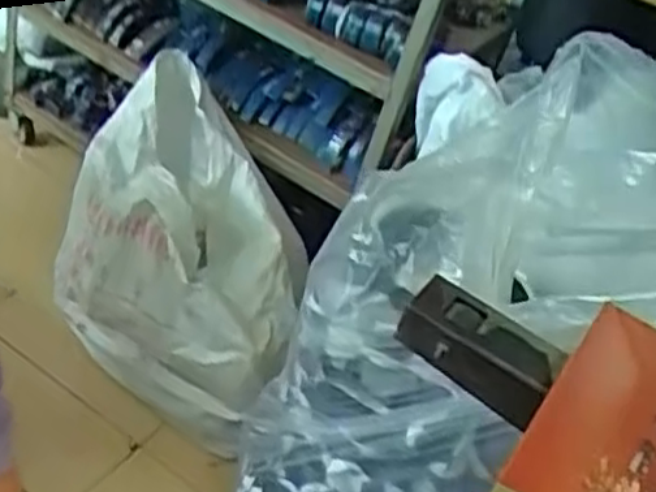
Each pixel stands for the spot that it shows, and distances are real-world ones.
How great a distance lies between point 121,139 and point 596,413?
1.002 metres

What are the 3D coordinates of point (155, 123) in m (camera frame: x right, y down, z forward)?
(-0.326, -0.233, 1.651)

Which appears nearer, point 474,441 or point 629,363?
point 629,363

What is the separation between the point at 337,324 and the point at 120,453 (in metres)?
0.906

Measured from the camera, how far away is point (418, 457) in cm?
107.3

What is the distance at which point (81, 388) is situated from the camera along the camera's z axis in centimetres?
176.6

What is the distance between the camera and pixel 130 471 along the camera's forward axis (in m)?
1.689

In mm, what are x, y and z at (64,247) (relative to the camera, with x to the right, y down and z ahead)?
(-518, 4, 1712)

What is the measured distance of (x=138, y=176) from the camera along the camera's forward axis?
146.9 cm

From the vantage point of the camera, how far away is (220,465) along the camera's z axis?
1633 millimetres

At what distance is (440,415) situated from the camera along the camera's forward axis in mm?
1009

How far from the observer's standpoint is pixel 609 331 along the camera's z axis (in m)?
0.824

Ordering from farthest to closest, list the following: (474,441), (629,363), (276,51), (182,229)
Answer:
(276,51) → (182,229) → (474,441) → (629,363)

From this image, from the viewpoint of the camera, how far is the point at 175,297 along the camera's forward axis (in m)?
1.498

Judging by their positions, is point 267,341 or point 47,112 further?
point 47,112

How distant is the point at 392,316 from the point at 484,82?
55.4 cm

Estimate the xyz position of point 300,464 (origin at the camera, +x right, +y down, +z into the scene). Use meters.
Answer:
(-0.038, 0.297, 1.191)

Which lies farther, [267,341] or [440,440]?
[267,341]

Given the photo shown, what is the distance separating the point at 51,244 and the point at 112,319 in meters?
0.496

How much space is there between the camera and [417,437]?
3.452 feet

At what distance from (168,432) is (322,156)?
62.3 cm

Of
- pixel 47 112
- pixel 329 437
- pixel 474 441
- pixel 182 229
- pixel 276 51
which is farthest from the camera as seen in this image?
pixel 47 112

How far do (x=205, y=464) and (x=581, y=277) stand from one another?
862 mm
